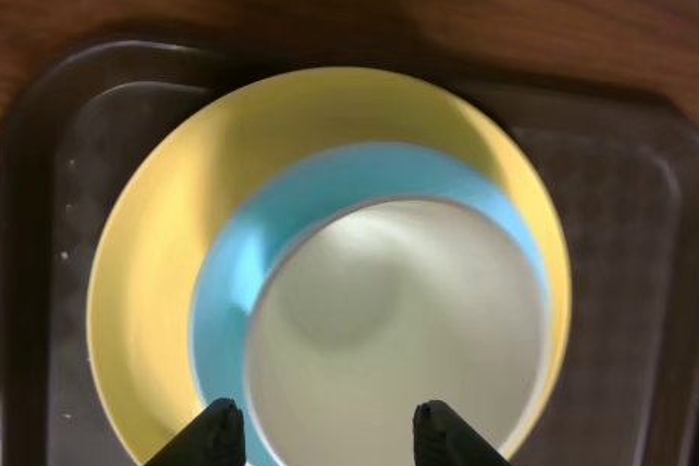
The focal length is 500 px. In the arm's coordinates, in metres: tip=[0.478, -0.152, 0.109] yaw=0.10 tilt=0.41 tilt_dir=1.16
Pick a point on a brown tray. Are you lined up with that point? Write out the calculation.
Brown tray: at (624, 163)
Spot straight below the gripper: (268, 306)
Gap right in the picture ≈ 0.161 m
Gap up in the picture ≈ 0.061 m
Picture right, in the arm's axes = (cos(yaw), sin(yaw)) = (cos(0.10), sin(0.10)) = (0.995, 0.100)
Picture up, in the arm's axes = (-sin(yaw), cos(yaw)) = (-0.100, 0.995)
Move = gap right × picture right + gap up × picture up = 0.161 × (0.995, 0.100) + 0.061 × (-0.100, 0.995) = (0.154, 0.077) m
Target = tip + move = (0.478, -0.152) + (0.154, 0.077) = (0.632, -0.075) m
Distance to move = √(0.154² + 0.077²) = 0.172 m
Lined up (within 0.02 m)? 0.172 ≥ 0.02, so no
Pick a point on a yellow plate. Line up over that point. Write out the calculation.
Yellow plate: at (311, 111)
Spot straight below the gripper: (268, 306)
Gap right in the picture ≈ 0.016 m
Gap up in the picture ≈ 0.076 m
Picture right, in the arm's axes = (cos(yaw), sin(yaw)) = (cos(0.10), sin(0.10)) = (0.995, 0.100)
Picture up, in the arm's axes = (-sin(yaw), cos(yaw)) = (-0.100, 0.995)
Move = gap right × picture right + gap up × picture up = 0.016 × (0.995, 0.100) + 0.076 × (-0.100, 0.995) = (0.008, 0.077) m
Target = tip + move = (0.478, -0.152) + (0.008, 0.077) = (0.486, -0.075) m
Distance to move = √(0.008² + 0.077²) = 0.077 m
Lined up before moving (within 0.02 m)? 0.077 ≥ 0.02, so no
